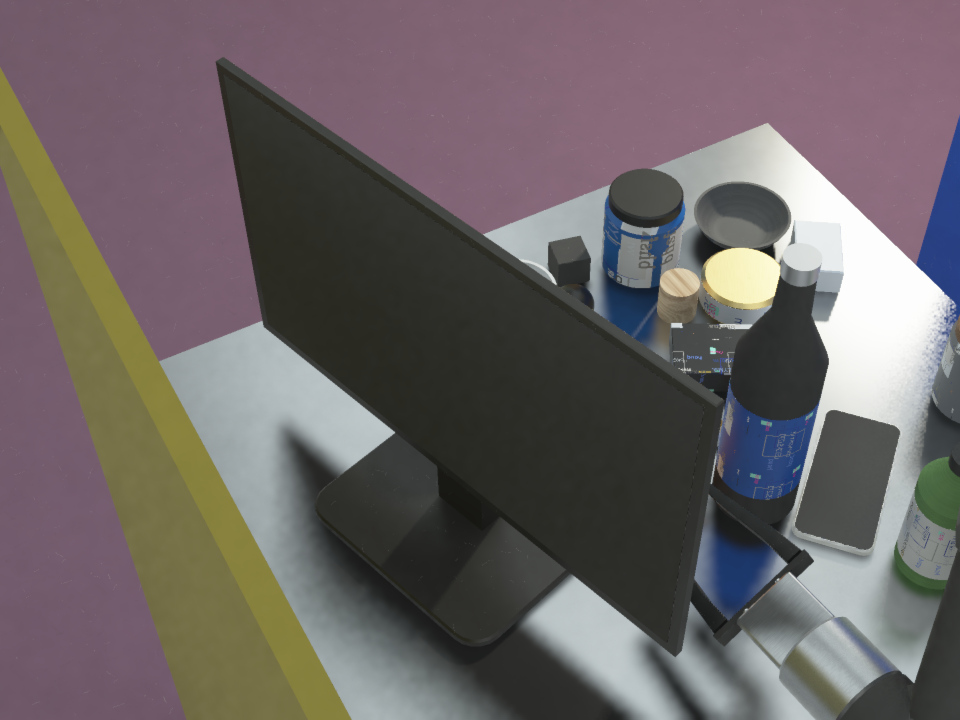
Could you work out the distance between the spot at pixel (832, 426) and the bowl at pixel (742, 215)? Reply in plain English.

The Euclidean distance from the spot at pixel (832, 426) to the bowl at pixel (742, 215) measures 0.29 m.

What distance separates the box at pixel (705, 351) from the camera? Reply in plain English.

The camera sees the box at pixel (705, 351) at a depth of 1.45 m.

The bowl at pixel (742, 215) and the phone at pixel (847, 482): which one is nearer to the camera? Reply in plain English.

Weighing the bowl at pixel (742, 215) against the phone at pixel (847, 482) for camera distance, the nearer is the phone.

